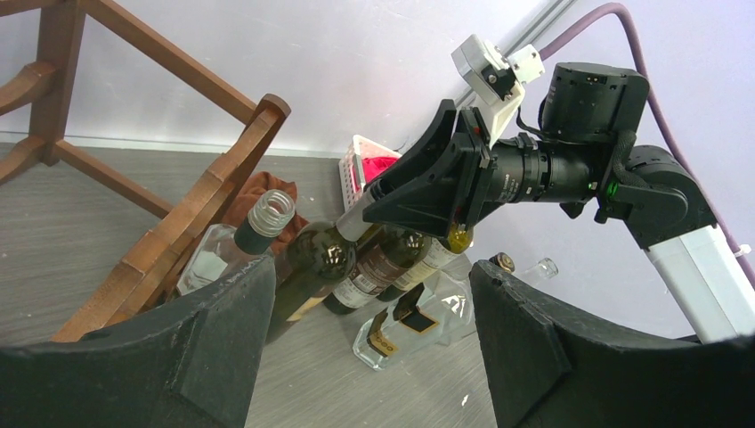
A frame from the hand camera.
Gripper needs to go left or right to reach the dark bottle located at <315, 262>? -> Left, judging by the image.
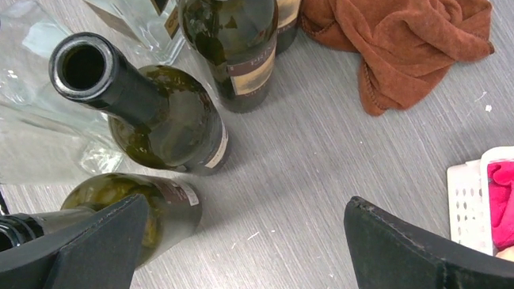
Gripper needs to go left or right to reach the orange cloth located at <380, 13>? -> Right, judging by the image.
